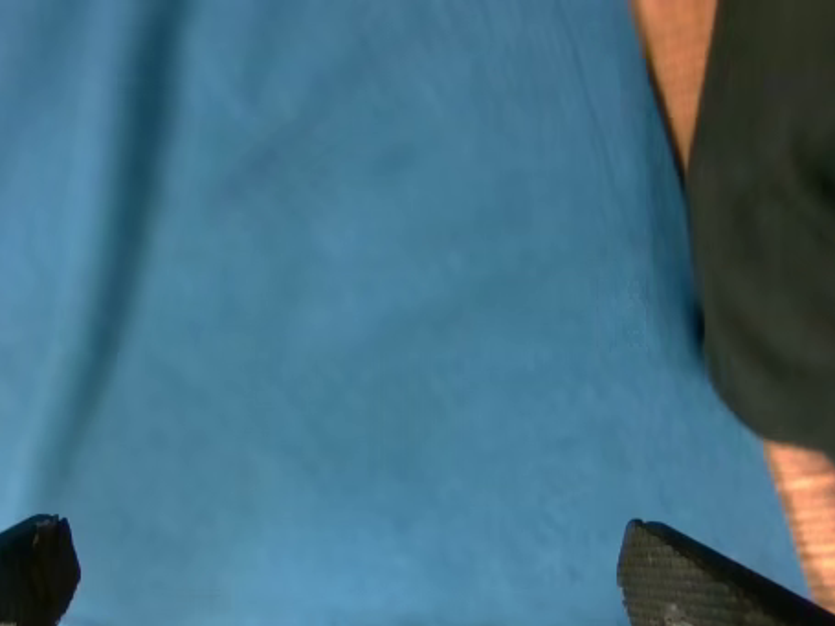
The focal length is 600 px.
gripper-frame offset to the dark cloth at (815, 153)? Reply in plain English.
It's 11 cm to the right, 5 cm up and 7 cm forward.
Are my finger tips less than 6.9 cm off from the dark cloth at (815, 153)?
nope
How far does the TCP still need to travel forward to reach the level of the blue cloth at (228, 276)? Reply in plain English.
17 cm more.
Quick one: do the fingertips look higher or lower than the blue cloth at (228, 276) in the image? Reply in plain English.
In the image, the fingertips appear lower than the blue cloth at (228, 276).
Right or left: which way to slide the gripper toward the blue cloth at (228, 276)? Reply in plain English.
I'd say left.
